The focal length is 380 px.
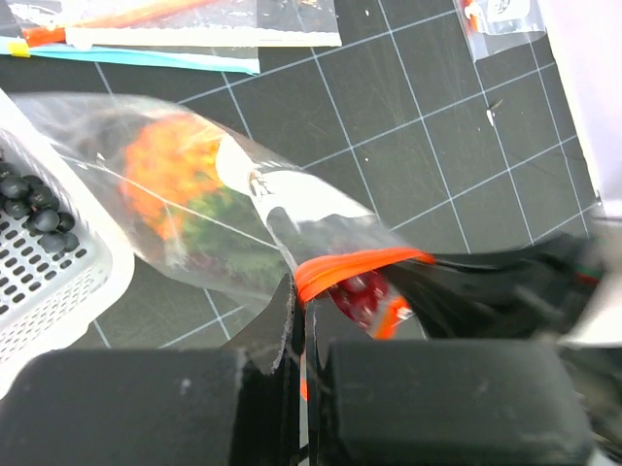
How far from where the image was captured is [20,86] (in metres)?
0.338

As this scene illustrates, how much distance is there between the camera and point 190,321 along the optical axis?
1.282ft

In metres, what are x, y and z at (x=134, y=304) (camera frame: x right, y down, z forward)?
(-0.174, 0.068, 0.373)

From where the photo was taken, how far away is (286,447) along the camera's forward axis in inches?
2.72

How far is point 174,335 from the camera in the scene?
38.6cm

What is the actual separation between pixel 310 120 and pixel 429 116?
15.6 centimetres

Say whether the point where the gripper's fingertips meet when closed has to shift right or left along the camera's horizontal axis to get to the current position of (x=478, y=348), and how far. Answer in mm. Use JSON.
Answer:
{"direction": "right", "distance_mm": 18}

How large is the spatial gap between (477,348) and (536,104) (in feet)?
1.990

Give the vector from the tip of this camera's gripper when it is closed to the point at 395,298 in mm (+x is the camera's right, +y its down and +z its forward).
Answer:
(58, 24, 102)

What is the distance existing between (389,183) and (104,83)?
31.7 centimetres

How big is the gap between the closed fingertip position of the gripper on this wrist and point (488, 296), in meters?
0.099

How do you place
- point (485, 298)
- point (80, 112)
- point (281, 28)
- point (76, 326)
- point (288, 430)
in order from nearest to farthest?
1. point (288, 430)
2. point (485, 298)
3. point (76, 326)
4. point (80, 112)
5. point (281, 28)

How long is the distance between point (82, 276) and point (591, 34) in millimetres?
705

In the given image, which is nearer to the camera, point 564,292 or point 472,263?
point 564,292

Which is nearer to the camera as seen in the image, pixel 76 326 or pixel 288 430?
pixel 288 430

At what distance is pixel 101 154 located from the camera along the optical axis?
0.345 meters

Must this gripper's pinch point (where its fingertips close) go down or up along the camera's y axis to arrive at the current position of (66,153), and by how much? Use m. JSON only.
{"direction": "up", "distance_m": 0.091}

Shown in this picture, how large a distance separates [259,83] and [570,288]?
0.345 m

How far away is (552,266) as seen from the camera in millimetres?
181

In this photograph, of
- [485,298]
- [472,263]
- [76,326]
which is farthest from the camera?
[76,326]

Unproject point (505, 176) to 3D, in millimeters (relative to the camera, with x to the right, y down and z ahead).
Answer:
(262, -80, 513)

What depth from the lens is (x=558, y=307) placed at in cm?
16.7

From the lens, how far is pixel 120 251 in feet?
0.900

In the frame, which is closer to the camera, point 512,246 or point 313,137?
point 313,137

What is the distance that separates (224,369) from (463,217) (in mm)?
504

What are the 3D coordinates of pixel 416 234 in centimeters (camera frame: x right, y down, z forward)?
(12.9, -0.1, 47.1)

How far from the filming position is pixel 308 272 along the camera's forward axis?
0.442ft
